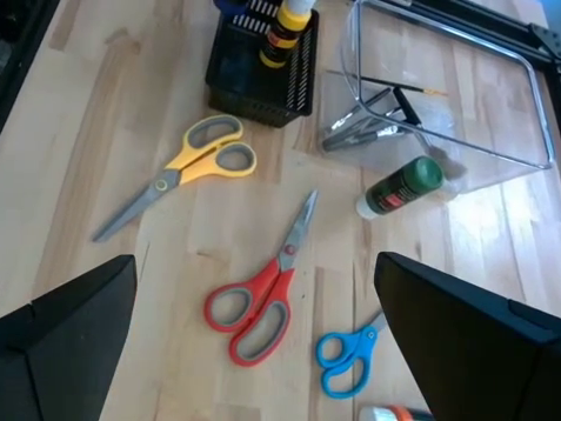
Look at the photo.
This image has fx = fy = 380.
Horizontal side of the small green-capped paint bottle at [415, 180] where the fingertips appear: left
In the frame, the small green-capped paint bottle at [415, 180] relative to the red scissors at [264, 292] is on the right.
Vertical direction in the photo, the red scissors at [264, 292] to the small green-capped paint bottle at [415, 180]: up.
